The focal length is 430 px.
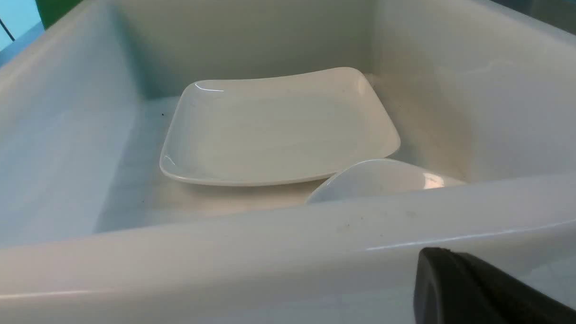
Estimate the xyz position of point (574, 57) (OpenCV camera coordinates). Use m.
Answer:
(0.176, -0.064, 0.263)

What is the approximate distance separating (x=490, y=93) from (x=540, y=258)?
0.754ft

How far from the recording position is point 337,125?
18.28 inches

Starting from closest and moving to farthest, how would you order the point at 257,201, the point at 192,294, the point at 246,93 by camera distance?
the point at 192,294, the point at 257,201, the point at 246,93

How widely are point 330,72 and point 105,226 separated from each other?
33.7 cm

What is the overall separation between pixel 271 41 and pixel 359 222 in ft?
1.555

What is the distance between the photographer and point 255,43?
0.583 metres

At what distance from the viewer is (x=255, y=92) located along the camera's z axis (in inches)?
21.48

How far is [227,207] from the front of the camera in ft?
1.205

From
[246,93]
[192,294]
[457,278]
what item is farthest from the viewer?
[246,93]

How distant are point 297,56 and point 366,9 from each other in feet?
0.365

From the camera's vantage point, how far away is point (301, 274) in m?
0.141

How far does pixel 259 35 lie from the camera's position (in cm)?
57.7

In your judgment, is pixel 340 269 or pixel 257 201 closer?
pixel 340 269

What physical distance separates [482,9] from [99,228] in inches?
14.49

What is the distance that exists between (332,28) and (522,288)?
532mm

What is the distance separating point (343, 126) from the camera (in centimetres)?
46.3

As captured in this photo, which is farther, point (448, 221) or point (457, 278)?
point (448, 221)

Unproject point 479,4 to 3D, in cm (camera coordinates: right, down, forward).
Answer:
(16.3, -13.4, 36.7)

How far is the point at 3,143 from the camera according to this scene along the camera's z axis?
0.261 meters

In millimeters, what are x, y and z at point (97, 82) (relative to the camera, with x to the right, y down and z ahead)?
(-189, -79, 431)

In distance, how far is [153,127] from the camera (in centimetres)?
51.4

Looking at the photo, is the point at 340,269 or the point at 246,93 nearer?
the point at 340,269
